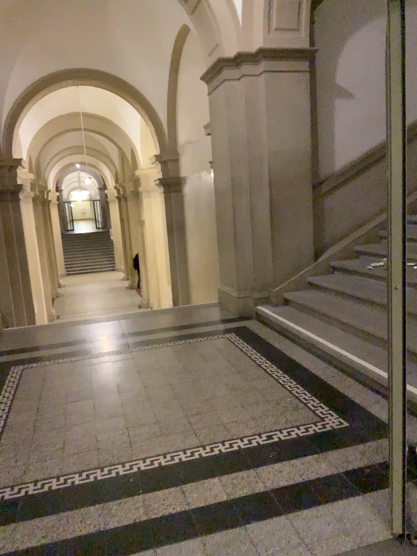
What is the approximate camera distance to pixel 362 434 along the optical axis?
9.04ft

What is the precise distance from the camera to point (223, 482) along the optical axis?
7.77 ft

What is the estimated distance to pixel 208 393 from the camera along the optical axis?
11.5ft

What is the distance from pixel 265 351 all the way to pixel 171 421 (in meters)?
1.50

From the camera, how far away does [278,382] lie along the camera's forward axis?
3.60 m

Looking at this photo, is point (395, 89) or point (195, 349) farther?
point (195, 349)

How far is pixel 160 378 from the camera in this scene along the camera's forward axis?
384 centimetres

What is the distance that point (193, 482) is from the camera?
239 cm

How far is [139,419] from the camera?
3133mm

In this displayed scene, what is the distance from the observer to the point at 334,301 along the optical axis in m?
4.81

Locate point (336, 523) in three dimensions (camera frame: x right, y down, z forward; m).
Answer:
(0.57, 1.10, 2.03)

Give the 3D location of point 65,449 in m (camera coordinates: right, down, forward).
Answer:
(-0.86, 1.08, 2.80)

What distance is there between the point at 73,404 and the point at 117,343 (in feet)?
4.71

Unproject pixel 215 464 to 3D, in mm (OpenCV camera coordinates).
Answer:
(41, 1063, 2545)

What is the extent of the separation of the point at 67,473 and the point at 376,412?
185cm

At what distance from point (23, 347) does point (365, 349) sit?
135 inches

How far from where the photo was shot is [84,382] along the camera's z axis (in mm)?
3852

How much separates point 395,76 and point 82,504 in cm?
233

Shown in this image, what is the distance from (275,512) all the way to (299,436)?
2.30 feet
